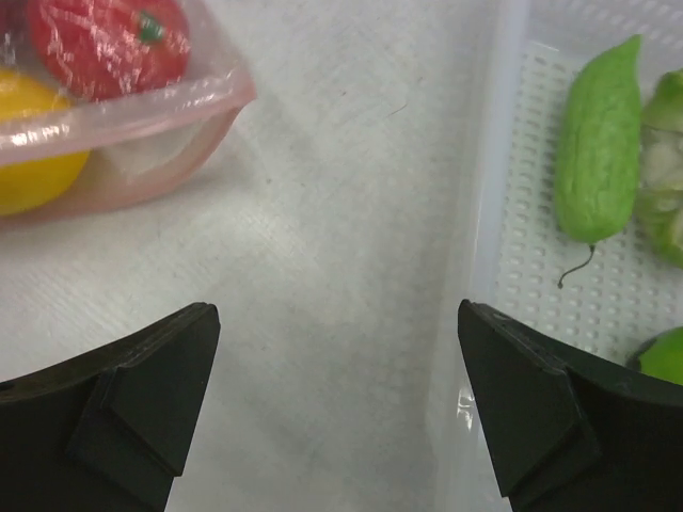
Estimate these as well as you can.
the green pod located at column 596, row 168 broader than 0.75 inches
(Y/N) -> Y
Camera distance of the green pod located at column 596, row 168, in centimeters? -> about 24.3 centimeters
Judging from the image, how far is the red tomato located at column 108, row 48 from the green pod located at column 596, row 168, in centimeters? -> about 26.4 centimeters
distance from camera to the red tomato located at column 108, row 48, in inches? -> about 7.4 inches
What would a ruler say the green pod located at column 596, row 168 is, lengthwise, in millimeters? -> about 117 millimeters
